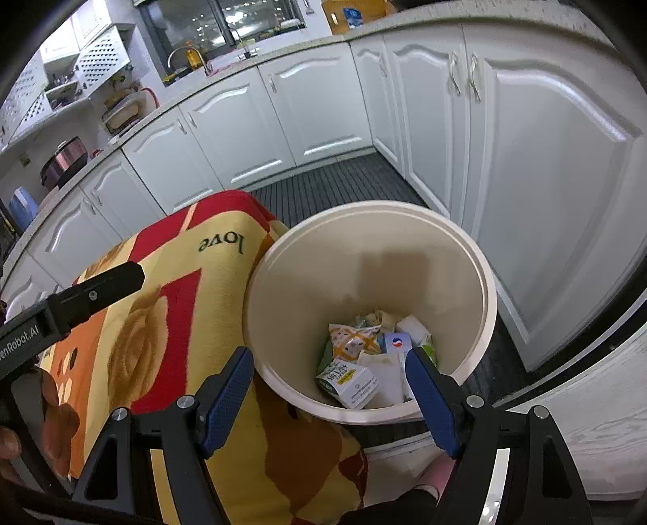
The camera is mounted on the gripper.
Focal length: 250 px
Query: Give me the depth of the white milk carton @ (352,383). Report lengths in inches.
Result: Approx. 10.7 inches
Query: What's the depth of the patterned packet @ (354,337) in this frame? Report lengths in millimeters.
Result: Approx. 400 millimeters
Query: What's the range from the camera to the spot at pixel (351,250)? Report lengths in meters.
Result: Approx. 0.358 meters
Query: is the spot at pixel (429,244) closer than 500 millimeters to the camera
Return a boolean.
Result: True
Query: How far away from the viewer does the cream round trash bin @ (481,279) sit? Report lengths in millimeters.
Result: Approx. 218 millimeters
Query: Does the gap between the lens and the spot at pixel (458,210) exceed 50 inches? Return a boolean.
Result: False
